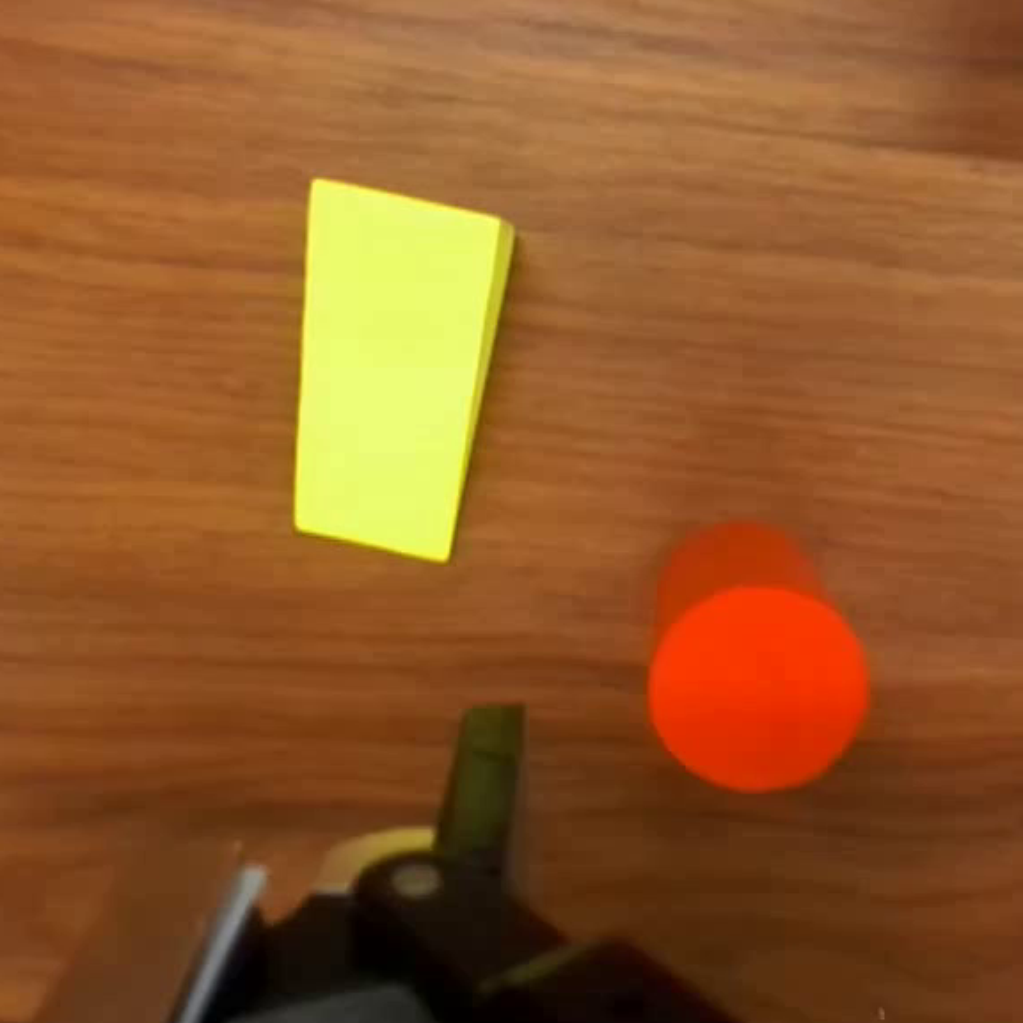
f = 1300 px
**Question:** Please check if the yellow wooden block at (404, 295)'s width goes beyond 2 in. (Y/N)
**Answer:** N.

